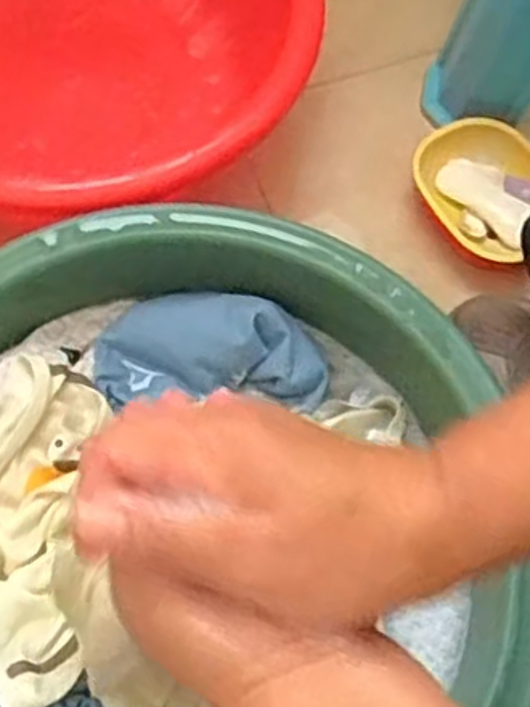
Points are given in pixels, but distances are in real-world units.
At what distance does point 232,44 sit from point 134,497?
0.561 meters

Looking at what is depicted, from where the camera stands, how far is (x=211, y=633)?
297 mm

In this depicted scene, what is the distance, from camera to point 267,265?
1.859ft

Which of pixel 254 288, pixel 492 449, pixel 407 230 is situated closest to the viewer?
pixel 492 449

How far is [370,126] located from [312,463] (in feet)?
1.798

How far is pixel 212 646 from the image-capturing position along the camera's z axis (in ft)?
0.981

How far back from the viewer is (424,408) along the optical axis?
0.562 m

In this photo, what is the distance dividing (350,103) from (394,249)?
0.479ft

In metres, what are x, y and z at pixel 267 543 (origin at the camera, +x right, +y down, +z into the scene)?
(0.000, 0.056, 0.280)

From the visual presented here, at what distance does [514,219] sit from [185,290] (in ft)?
0.905

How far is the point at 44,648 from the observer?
1.575 ft

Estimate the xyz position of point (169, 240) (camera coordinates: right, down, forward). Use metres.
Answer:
(-0.057, -0.067, 0.550)

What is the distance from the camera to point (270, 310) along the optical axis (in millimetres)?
575

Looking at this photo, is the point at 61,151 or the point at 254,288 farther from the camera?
the point at 61,151

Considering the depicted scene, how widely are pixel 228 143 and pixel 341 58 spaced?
25.2 centimetres

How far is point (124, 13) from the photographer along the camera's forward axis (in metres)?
0.798

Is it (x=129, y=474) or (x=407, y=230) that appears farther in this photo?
(x=407, y=230)

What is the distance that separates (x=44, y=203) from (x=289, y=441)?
1.089 feet

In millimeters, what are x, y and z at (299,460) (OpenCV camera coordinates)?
(10, 32, 290)

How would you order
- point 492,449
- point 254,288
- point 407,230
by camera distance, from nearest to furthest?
1. point 492,449
2. point 254,288
3. point 407,230

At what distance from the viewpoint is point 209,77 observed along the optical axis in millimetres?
777

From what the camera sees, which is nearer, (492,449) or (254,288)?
(492,449)

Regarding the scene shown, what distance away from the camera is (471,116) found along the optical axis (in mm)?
739
